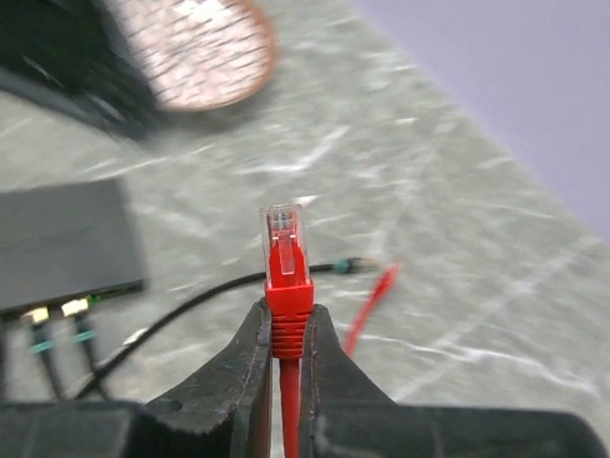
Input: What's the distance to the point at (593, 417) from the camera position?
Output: 0.495 meters.
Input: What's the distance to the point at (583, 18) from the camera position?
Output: 0.517 meters.
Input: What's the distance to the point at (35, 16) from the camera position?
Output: 0.113 meters.
